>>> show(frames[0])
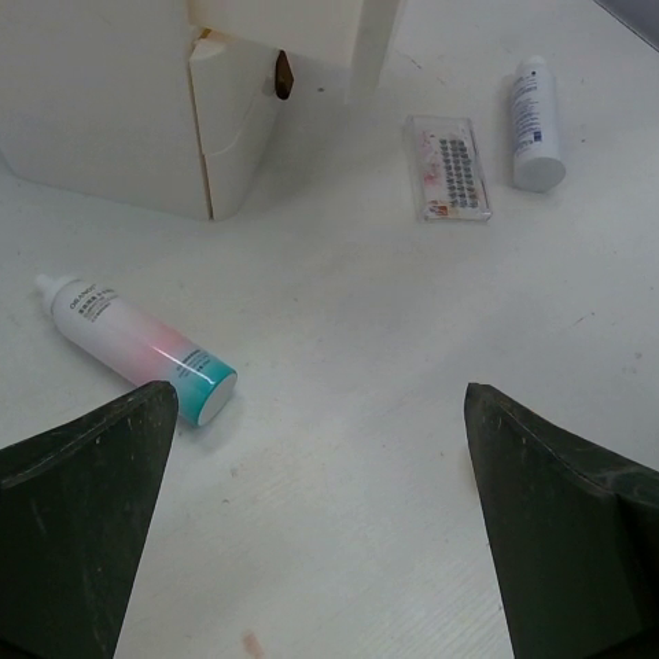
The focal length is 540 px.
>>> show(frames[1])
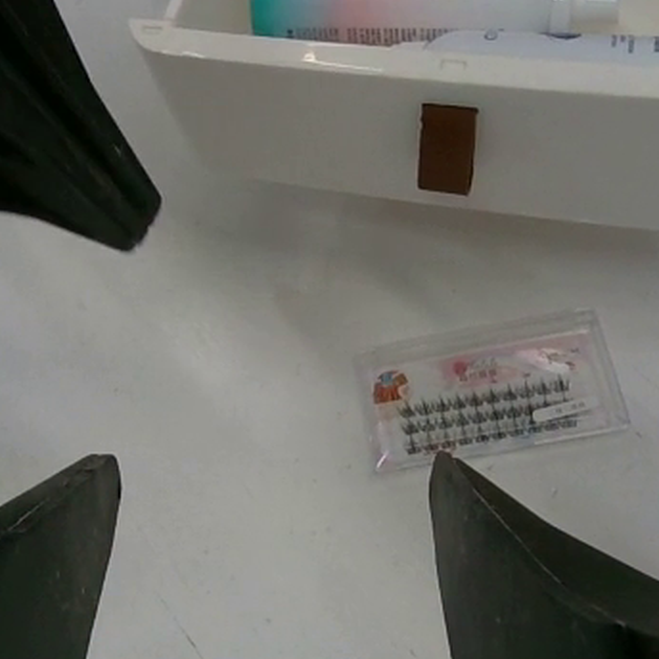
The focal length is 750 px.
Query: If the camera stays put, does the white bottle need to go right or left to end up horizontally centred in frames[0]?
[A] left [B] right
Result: A
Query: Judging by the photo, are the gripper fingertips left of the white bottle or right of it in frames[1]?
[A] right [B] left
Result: B
